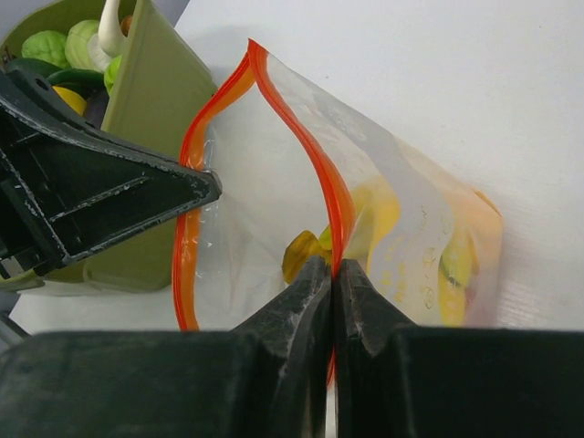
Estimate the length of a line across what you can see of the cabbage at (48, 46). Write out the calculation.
True size ≈ 5.3 cm
Edge pixels: (25, 40), (65, 51)
Size in the image = √((65 − 25)² + (51 − 40)²) = 41 px
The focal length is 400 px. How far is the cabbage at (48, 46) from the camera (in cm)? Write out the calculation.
Depth = focal length × true size / size in the image = 400 × 5.3 / 41 = 51.7 cm
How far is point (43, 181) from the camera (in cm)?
19.4
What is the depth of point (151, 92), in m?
0.44
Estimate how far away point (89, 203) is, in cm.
19.8
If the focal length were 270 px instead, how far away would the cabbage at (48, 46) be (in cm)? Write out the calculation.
Depth = focal length × true size / size in the image = 270 × 5.3 / 41 = 34.9 cm
